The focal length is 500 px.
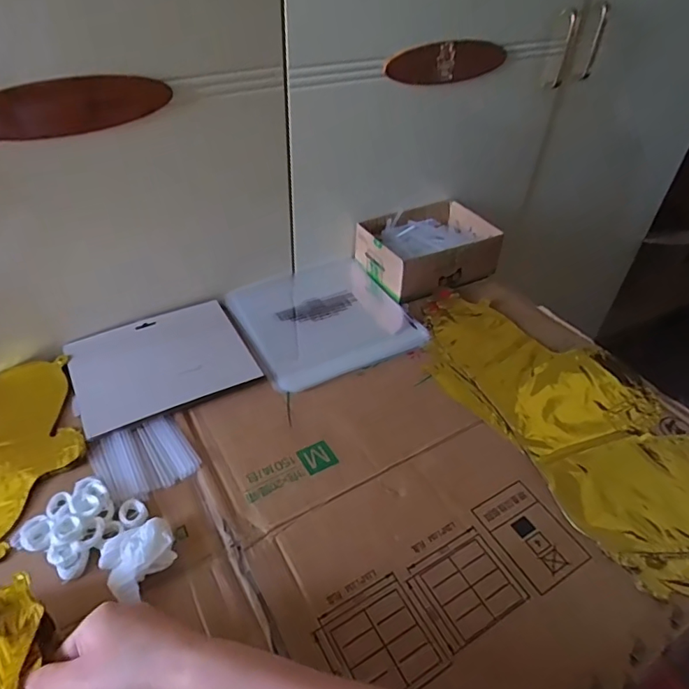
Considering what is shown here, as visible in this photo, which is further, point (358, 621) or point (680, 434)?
point (680, 434)

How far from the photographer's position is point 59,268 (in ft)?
2.150

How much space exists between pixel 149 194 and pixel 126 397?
0.918ft

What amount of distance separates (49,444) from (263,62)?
500mm

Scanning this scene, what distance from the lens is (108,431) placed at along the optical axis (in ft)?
1.729

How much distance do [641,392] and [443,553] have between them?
0.353 meters

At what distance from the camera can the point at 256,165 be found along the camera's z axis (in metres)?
0.657

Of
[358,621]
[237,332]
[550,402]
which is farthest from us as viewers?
[237,332]

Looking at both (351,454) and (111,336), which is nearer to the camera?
(351,454)

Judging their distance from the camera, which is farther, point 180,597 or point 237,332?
point 237,332

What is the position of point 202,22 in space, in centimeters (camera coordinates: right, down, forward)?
(-17.3, -39.3, 61.6)

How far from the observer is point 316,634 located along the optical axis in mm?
402

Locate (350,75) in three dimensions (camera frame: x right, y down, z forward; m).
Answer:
(0.008, -0.353, 0.663)

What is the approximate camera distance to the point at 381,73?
638 millimetres

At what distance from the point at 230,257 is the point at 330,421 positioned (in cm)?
28.8

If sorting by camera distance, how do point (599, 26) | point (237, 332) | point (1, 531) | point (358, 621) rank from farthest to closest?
point (599, 26) → point (237, 332) → point (1, 531) → point (358, 621)

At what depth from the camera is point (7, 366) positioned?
60.2 cm

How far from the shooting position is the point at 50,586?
1.354 ft

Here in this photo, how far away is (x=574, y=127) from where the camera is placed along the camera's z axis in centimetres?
87.5

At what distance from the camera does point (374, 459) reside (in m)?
0.521

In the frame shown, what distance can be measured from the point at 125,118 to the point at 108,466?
13.82 inches

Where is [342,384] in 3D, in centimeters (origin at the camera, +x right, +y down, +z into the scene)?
(-0.2, 4.8, 60.3)

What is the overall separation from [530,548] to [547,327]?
0.362m
